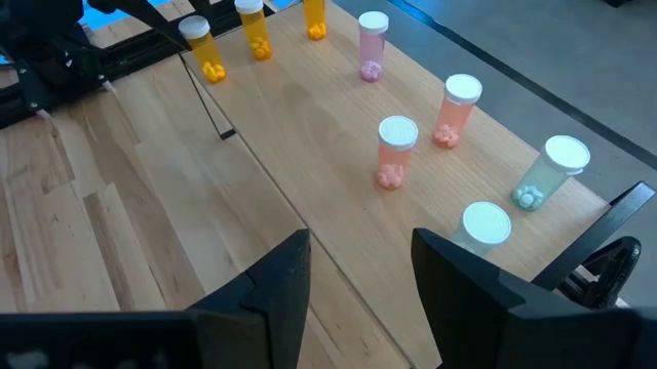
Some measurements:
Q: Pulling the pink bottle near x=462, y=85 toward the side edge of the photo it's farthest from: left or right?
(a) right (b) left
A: (b)
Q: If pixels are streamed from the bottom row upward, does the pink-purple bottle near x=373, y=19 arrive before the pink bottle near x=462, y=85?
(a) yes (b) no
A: (b)
